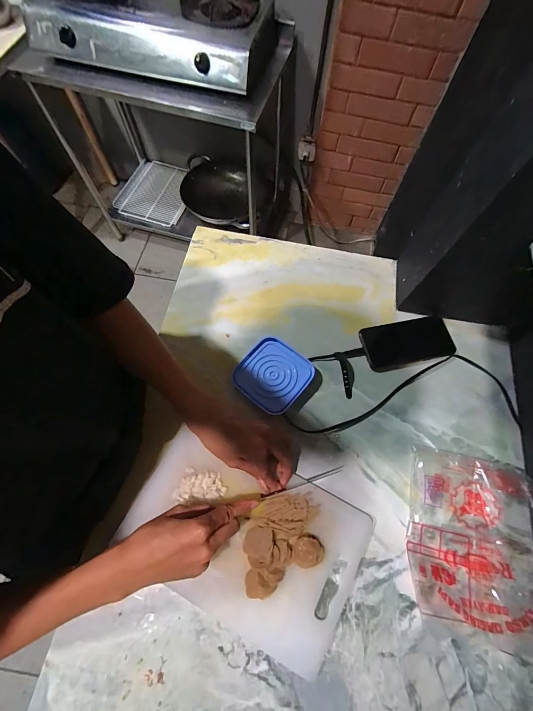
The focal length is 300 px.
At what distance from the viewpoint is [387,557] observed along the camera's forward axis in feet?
1.274

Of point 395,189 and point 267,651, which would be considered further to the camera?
point 395,189

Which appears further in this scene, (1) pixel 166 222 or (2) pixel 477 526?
(1) pixel 166 222

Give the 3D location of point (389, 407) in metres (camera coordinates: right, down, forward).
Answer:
(0.194, 0.083, 0.467)

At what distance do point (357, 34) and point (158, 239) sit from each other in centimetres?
109.2

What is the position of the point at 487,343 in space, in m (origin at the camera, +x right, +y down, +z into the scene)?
(0.386, -0.020, 0.513)

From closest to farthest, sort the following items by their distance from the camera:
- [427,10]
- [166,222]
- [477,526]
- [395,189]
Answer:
[477,526], [427,10], [395,189], [166,222]

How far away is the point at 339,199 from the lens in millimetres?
1399

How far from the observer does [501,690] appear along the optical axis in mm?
335

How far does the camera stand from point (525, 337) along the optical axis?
49.5 centimetres

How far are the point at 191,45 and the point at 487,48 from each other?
0.804 meters

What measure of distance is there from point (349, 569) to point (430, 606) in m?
0.105

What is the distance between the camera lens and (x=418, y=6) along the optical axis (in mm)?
840

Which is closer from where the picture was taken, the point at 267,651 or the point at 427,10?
the point at 267,651

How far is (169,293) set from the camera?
1.545 m

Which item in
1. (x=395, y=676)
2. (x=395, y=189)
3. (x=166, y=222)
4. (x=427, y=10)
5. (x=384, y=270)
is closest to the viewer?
(x=395, y=676)

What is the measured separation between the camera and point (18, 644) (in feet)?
0.910

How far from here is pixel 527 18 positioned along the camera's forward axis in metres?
0.714

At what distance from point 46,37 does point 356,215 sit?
1207mm

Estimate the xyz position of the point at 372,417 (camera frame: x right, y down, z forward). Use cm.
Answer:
(16.5, 9.9, 46.1)

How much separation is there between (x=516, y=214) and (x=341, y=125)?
3.503 ft

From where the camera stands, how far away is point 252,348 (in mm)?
498

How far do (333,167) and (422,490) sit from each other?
4.304ft
